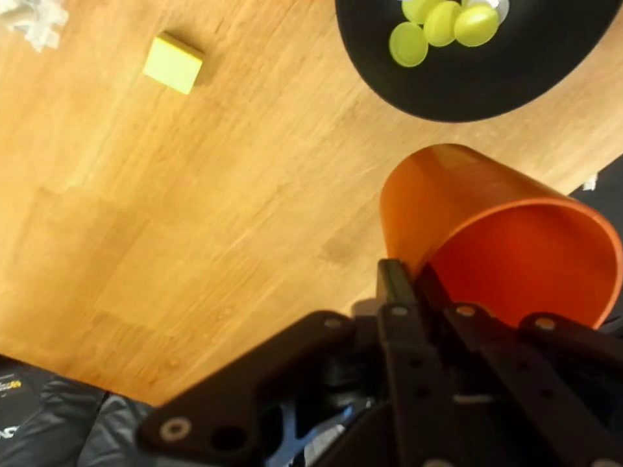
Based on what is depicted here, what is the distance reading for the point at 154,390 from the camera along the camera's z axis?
64.5 centimetres

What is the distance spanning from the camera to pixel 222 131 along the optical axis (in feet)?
1.32

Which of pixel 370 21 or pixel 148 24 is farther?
pixel 148 24

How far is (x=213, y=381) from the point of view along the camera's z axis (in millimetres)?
99

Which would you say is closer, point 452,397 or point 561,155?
point 452,397

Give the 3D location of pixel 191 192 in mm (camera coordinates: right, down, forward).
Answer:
(-110, -38, 441)

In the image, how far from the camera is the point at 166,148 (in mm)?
412

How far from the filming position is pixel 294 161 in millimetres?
422

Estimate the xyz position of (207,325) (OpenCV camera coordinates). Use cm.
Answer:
(-12.2, 10.8, 56.1)

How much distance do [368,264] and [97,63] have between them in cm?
30.9

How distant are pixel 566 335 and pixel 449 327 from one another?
2.7cm

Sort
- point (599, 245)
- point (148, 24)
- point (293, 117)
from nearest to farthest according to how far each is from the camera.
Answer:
point (599, 245) < point (148, 24) < point (293, 117)

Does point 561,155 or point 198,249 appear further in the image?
point 198,249

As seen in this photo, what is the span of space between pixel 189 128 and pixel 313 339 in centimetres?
32.5

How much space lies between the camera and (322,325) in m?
0.12

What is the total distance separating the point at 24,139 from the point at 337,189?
0.27 metres

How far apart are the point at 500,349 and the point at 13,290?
0.55 meters

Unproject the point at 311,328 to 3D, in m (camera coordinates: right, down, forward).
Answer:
(0.000, 0.024, 0.118)

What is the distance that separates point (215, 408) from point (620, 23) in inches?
15.80

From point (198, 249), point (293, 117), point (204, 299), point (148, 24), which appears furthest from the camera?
point (204, 299)

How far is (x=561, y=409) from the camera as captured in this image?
0.08m

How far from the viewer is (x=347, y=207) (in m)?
0.46

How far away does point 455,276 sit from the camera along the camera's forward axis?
0.22 meters
